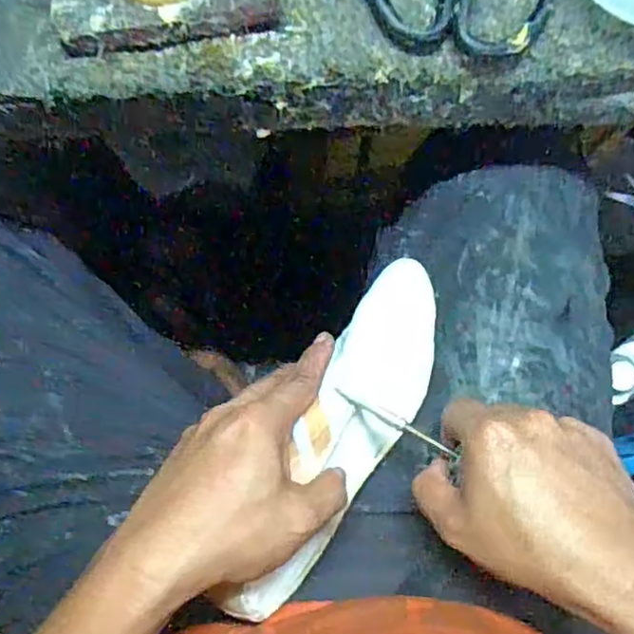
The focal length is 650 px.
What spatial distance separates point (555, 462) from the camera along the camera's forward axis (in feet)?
1.016

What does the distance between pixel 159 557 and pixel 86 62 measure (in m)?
0.262

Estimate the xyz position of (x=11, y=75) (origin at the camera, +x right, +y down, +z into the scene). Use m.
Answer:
(-0.161, -0.123, 0.379)

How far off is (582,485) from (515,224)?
197mm

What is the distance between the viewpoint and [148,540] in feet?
0.944

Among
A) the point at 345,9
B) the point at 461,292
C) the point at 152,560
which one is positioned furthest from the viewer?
the point at 461,292

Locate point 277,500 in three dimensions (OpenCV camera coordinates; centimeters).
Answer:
(-1.9, 9.2, 31.0)

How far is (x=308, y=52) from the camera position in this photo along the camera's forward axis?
37.8 cm

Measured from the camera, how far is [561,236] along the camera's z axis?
1.454 ft

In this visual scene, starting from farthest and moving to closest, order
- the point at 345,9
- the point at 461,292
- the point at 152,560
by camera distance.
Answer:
1. the point at 461,292
2. the point at 345,9
3. the point at 152,560

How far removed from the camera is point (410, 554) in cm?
36.4

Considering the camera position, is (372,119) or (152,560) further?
(372,119)

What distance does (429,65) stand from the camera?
37.9 cm

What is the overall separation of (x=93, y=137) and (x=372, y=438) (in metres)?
0.234

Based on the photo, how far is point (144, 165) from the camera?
0.394 m

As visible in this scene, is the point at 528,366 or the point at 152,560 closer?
the point at 152,560

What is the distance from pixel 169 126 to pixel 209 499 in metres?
0.213

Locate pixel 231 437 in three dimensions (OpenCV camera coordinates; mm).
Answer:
(-42, 62, 322)

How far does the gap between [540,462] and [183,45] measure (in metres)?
0.285

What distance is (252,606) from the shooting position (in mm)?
333

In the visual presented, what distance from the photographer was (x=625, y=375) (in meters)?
0.773

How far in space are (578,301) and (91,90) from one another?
1.043ft
